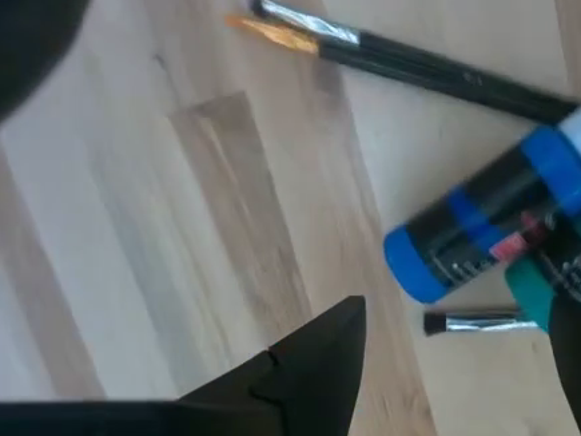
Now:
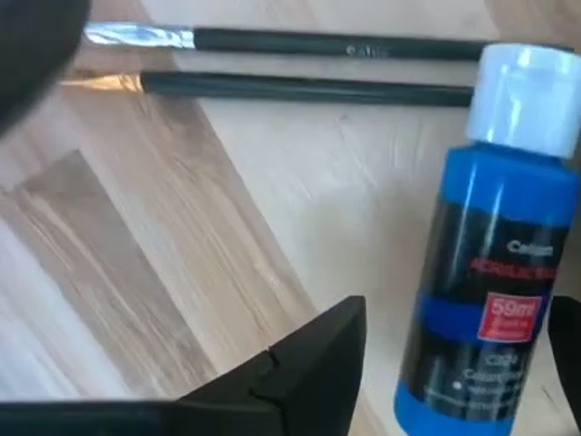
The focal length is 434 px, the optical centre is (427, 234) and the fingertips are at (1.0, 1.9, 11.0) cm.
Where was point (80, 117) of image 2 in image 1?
[253, 67]
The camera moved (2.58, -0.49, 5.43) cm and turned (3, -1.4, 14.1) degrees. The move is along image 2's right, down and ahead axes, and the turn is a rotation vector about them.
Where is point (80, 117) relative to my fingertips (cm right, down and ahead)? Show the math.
Same point in image 1: (253, 67)
Lens distortion: small
Without the rotation = (253, 67) rotated by (-3, 1.4, -14.1) degrees = (236, 138)
Shift in x = 236 - 80 = 156 px
Pixels from centre = 236 - 427 = -191 px
Depth = (focal length · move right - pixels from centre · move ahead) / shift = (434 · 2.58 - (-191) · 5.43) / 156 = (1119.72 - (-1037.13)) / 156 = 2156.85 / 156 = 13.8 cm
Right of the camera ≈ -11.2 cm
Down from the camera ≈ -3.8 cm
From the fingertips = (right, down, depth) - fingertips = (-11.2, -3.8, 13.8) - (1.0, 1.9, 11.0) = (-12.2, -5.7, 2.8) cm
Between the fingers? no
